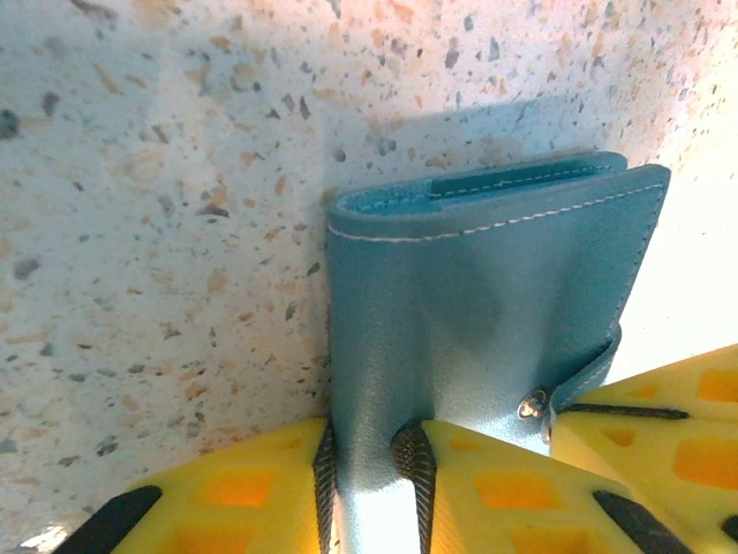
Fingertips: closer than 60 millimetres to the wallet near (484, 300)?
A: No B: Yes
B: Yes
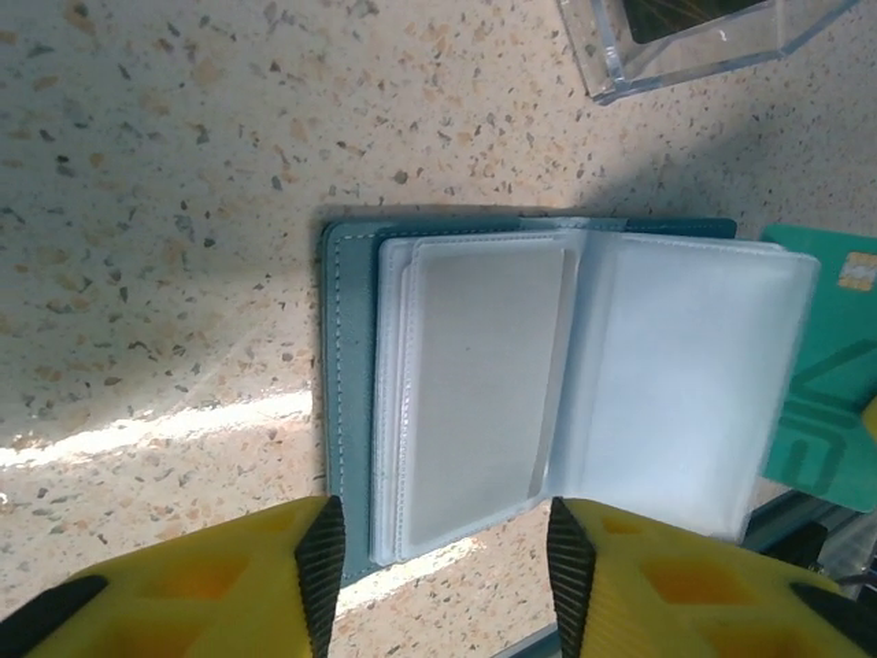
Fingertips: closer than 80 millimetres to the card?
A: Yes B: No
B: No
